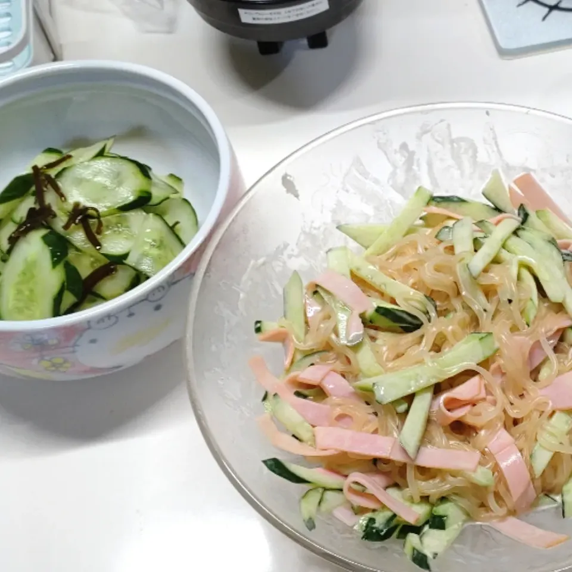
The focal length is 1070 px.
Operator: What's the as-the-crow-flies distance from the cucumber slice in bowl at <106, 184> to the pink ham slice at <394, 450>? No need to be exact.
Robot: about 219 mm
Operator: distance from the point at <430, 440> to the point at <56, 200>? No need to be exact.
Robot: about 233 mm
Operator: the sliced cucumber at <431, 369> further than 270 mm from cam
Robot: yes
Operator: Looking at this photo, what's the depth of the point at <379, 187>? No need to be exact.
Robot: about 551 mm
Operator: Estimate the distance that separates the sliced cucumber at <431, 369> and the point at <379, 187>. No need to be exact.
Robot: about 138 mm
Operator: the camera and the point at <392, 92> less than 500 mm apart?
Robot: no
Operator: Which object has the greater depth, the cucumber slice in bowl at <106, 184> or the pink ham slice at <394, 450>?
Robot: the cucumber slice in bowl
